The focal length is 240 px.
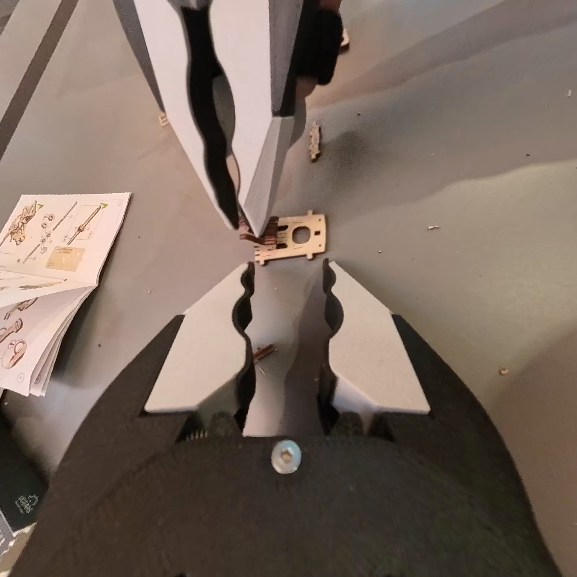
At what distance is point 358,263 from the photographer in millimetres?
149

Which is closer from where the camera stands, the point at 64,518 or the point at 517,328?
the point at 64,518

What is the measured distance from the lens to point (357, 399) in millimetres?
65

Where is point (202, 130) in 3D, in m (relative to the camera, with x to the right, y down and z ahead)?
(-0.042, -0.076, 0.117)

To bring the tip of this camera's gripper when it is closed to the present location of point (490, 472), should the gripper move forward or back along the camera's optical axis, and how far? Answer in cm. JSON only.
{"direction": "back", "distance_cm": 10.1}

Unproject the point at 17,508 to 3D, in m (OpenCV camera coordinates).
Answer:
(-0.170, 0.138, 0.152)

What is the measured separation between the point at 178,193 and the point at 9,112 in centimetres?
35.5

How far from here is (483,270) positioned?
0.423ft

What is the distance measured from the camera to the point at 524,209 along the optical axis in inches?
5.13

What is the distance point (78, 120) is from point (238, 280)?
333 millimetres

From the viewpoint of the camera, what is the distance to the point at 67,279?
21.4 cm

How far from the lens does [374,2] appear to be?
0.195 metres

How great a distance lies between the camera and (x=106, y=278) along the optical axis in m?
0.206

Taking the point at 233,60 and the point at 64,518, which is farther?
the point at 233,60

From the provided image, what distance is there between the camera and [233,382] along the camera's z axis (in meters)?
0.068

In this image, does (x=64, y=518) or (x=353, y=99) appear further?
(x=353, y=99)

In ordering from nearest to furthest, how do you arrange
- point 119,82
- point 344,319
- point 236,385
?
point 236,385 < point 344,319 < point 119,82

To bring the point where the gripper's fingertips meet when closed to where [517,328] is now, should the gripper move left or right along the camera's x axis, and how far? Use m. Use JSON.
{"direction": "right", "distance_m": 0.112}

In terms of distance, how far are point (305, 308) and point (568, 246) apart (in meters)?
0.137

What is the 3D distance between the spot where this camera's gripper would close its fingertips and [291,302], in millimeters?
25

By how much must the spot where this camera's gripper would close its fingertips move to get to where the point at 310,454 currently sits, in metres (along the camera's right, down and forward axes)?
(0.004, 0.049, -0.102)

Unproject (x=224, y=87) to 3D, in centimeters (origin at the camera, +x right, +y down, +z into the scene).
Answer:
(-3.3, -10.3, 12.4)

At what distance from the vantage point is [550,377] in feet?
0.365

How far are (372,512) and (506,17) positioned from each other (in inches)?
10.93

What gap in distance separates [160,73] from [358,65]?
0.153m

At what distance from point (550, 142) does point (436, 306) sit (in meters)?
0.111

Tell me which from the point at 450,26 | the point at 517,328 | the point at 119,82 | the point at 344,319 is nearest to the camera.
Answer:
the point at 344,319
